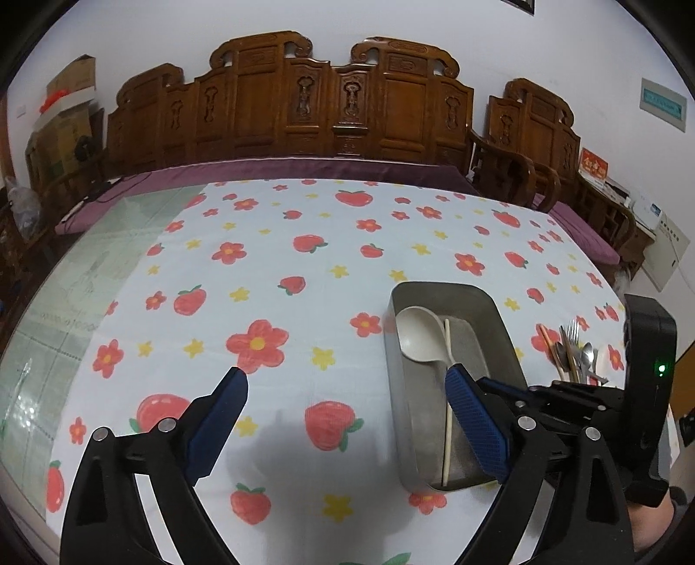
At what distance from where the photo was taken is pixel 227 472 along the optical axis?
0.583 ft

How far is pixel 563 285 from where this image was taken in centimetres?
39.6

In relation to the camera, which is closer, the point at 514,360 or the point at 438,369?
the point at 514,360

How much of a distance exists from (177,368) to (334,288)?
218 mm

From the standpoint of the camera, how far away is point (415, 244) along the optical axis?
17.10 inches

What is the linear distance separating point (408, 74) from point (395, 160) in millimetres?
463

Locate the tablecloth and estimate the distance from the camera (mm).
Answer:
(303,269), 369 mm

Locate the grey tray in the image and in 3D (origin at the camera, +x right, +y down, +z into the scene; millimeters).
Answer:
[487,300], at (161, 6, 277)

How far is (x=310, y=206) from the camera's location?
0.506 m

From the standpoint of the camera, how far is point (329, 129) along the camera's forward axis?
3.486 feet

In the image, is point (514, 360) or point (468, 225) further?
point (468, 225)

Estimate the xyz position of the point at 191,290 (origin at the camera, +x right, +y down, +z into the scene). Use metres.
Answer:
(-0.216, -0.007, 0.326)

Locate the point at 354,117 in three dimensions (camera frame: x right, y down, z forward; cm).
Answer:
(3.3, -82.0, 103.5)

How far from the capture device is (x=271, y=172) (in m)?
0.939

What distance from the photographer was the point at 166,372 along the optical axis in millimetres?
236

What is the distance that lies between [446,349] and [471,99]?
52.58 inches

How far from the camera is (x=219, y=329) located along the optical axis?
0.286m

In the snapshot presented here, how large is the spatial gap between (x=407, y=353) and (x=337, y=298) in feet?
0.369

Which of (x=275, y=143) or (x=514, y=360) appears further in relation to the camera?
(x=275, y=143)
